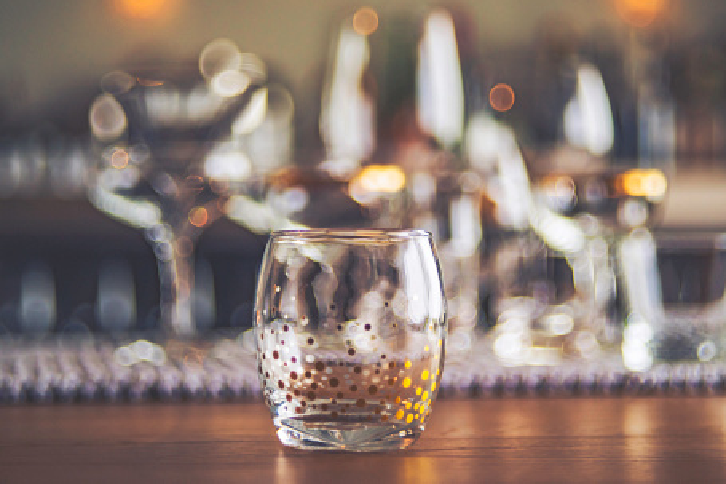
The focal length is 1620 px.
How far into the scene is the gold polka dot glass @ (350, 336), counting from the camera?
25.0 in
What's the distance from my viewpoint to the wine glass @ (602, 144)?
47.5 in
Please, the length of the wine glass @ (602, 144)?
9.0 in
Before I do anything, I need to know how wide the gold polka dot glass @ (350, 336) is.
3.4 in
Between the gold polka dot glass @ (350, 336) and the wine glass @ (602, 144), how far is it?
23.8 in
